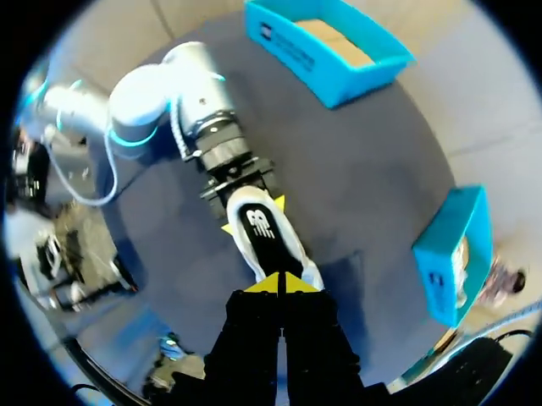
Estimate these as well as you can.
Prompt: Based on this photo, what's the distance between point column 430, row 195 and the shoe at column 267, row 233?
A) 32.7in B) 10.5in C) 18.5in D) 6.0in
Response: C

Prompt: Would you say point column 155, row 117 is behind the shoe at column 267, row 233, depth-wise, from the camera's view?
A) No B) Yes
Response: A

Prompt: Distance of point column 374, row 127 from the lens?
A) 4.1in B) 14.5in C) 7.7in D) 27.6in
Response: B

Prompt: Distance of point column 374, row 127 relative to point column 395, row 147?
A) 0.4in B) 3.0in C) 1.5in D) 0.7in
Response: B

